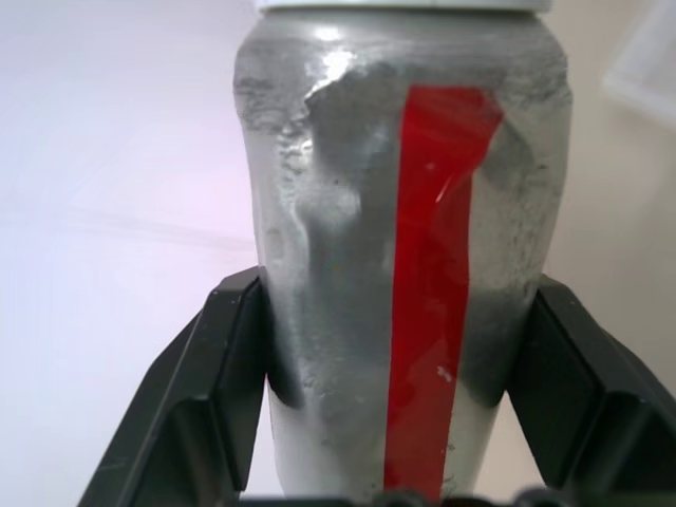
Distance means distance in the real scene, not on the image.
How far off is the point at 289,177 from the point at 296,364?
0.033 meters

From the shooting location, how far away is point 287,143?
6.1cm

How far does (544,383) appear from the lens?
7.3 cm

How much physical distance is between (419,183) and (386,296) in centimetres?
1.8

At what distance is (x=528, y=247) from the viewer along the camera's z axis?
0.065 metres

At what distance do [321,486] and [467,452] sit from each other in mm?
30

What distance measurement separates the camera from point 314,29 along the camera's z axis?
5.7 centimetres

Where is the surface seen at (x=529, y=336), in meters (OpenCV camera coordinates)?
(0.036, 0.015, 0.077)

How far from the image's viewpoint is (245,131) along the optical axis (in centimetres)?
6.6

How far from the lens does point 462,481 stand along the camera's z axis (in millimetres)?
85

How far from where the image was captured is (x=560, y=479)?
0.068 metres

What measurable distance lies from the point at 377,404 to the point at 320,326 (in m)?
0.018

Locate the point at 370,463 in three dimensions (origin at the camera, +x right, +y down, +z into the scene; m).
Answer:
(0.006, 0.039, 0.078)

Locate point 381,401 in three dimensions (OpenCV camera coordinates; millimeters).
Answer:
(8, 26, 72)

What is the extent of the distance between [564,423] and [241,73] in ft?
0.248

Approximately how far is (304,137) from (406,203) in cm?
1.7

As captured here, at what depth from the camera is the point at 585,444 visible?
64 mm

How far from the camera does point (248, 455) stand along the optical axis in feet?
0.250
